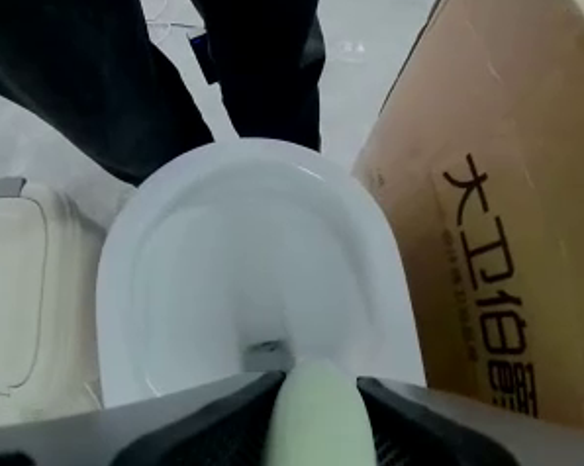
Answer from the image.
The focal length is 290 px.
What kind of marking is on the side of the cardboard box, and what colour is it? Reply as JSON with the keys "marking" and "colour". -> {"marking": "large Chinese characters", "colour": "black"}
I need the actual distance from the white toilet bowl at (x=238, y=265) to the surface at (x=559, y=30), not the on-screen one. Round it. -> My estimate is 19 inches.
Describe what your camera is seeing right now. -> A white toilet bowl seen from above stands between a cardboard box on the right and a pale lidded bin on the left, with a person's dark-clothed legs behind it and a pale green rounded object between the gripper's fingers at the bottom.
What's the camera's distance to the white toilet bowl at (x=238, y=265)? Round it. -> That's 18 inches.
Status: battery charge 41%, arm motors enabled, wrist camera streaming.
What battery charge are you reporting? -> 41%
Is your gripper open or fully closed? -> It is partly open, with its fingers on either side of a pale green object.
